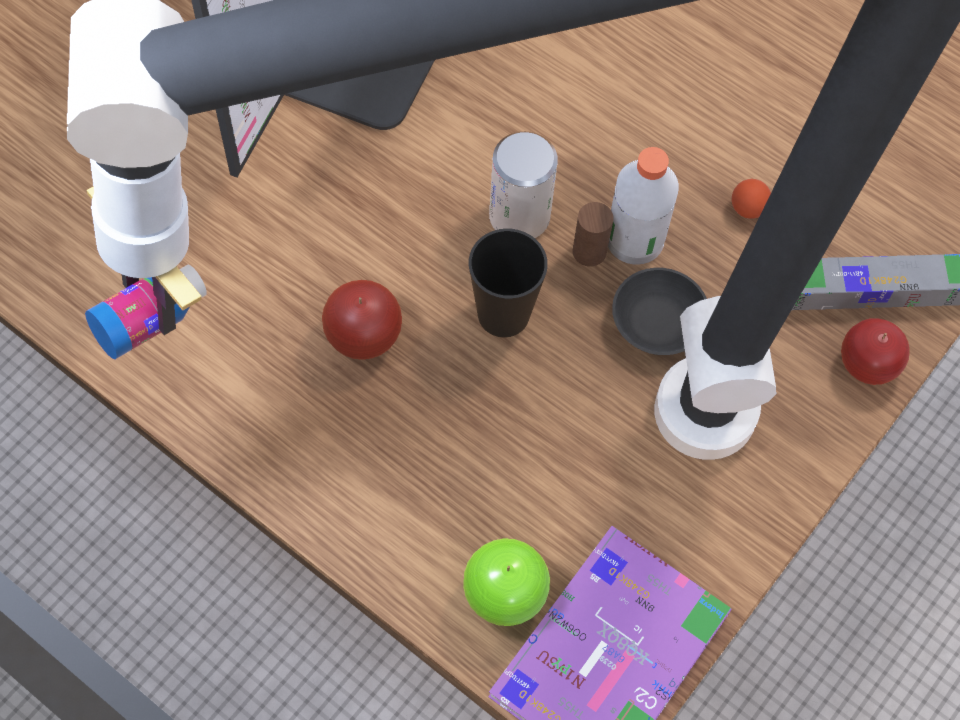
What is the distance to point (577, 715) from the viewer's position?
1.489 meters

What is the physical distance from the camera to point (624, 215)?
5.368 ft

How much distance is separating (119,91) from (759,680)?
166.4cm

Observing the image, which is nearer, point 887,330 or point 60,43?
point 887,330

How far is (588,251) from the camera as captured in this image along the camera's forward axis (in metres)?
1.682

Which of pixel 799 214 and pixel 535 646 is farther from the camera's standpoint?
pixel 535 646

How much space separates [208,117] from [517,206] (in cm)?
37.9

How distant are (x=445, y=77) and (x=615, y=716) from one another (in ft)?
2.435

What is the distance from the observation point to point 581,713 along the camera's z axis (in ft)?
4.888

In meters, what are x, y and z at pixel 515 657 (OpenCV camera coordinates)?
(0.033, 0.280, 1.510)

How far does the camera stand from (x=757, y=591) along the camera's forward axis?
156.5 centimetres

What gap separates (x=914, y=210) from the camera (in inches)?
68.91

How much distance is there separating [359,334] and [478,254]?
14.3 centimetres

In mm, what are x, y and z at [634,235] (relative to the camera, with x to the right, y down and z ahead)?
(160, -129, 1658)

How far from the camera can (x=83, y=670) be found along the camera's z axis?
3.604ft

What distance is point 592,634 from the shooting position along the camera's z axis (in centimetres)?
152.2

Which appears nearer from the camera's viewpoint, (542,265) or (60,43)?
(542,265)

